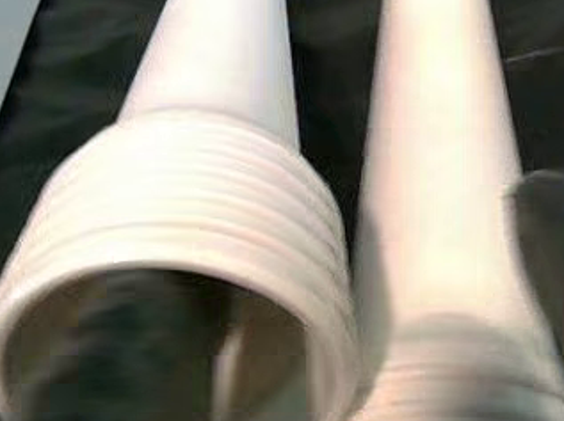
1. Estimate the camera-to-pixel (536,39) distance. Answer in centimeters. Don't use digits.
twenty-one centimetres
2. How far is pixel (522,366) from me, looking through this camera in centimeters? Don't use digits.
ten centimetres
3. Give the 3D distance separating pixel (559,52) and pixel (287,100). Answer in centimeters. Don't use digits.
ten centimetres
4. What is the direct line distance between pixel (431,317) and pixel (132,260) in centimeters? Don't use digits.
five centimetres
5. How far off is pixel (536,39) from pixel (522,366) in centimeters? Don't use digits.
fourteen centimetres
